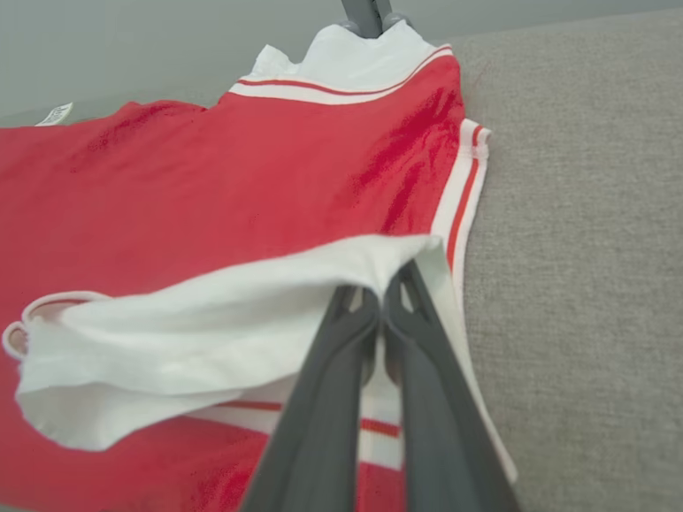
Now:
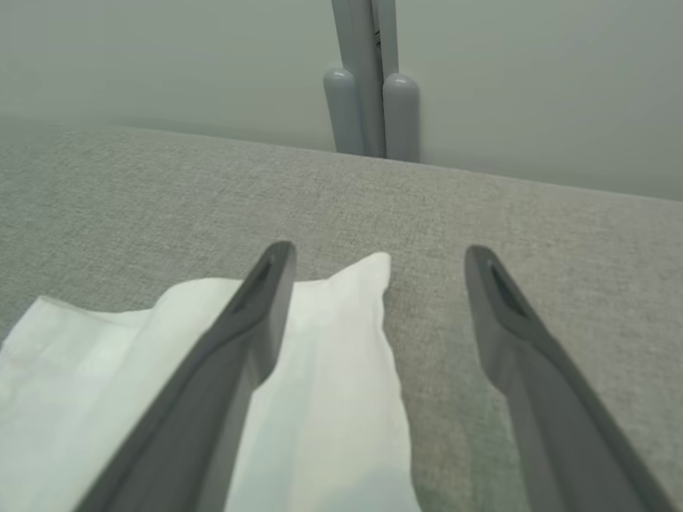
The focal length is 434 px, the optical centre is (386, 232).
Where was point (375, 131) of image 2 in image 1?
hidden
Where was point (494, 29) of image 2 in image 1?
out of view
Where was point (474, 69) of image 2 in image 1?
out of view
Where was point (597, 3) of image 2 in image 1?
out of view
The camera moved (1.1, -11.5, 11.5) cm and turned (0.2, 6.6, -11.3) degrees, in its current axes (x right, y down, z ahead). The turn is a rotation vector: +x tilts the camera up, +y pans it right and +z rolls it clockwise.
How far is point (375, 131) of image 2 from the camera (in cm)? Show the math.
In image 1: hidden, so can't triangulate
Depth by eye ≈ 50.0 cm
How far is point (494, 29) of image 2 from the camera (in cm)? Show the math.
In image 1: out of view, so can't triangulate
Depth by eye ≈ 38.5 cm
